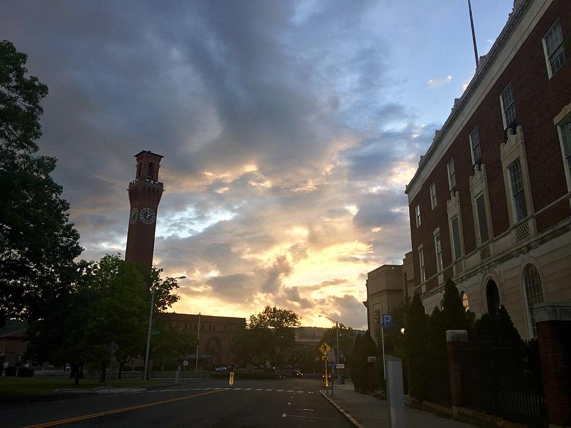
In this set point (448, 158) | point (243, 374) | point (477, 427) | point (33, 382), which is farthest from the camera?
point (243, 374)

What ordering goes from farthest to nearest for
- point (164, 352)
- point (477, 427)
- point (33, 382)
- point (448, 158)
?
1. point (164, 352)
2. point (33, 382)
3. point (448, 158)
4. point (477, 427)

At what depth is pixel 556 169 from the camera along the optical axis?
17859 mm

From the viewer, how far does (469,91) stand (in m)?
26.4

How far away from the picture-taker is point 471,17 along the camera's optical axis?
94.3 ft

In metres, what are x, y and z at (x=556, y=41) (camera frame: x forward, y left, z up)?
(18.17, -10.82, 6.92)

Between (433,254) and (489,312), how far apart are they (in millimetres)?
10232

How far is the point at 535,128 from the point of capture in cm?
1934

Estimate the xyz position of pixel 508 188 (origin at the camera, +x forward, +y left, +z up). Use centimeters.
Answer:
(2189, -1076, 123)

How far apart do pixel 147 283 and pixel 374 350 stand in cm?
3905

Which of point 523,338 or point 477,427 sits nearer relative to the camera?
point 477,427

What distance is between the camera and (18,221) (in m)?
21.5

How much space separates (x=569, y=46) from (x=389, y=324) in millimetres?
22063

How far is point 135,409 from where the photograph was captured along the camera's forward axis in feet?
60.0

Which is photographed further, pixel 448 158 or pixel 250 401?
pixel 448 158

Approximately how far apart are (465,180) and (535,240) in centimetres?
918

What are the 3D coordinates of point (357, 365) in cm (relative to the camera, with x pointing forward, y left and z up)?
(3697, -585, -1232)

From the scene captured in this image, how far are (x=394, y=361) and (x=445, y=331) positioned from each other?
842 cm

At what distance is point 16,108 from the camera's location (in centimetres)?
2302

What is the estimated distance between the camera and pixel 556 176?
1786 centimetres

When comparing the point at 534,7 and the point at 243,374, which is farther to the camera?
the point at 243,374

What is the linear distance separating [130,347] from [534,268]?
134 feet

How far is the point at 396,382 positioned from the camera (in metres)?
10.3
